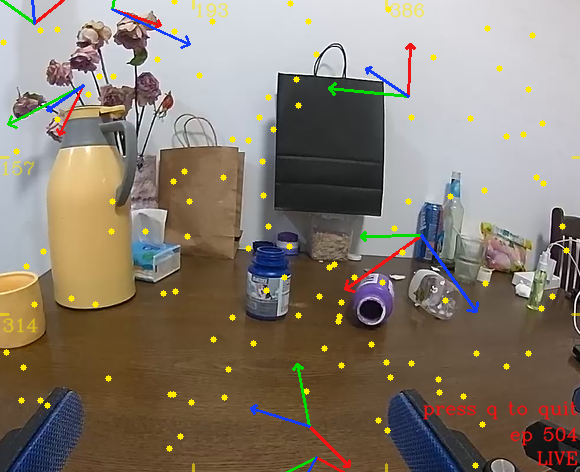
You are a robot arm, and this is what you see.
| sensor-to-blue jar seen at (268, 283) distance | 498 mm. |
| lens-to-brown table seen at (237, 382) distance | 349 mm. |
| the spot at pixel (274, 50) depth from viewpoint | 854 mm. |
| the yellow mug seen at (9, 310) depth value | 328 mm. |
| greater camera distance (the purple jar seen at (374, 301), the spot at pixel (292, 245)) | The spot at pixel (292, 245). |
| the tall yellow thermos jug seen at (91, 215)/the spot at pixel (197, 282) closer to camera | The tall yellow thermos jug seen at (91, 215). |
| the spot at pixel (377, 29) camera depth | 872 mm. |
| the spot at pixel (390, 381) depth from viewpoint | 376 mm. |
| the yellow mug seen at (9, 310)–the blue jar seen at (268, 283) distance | 348 mm. |
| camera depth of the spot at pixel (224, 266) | 762 mm. |
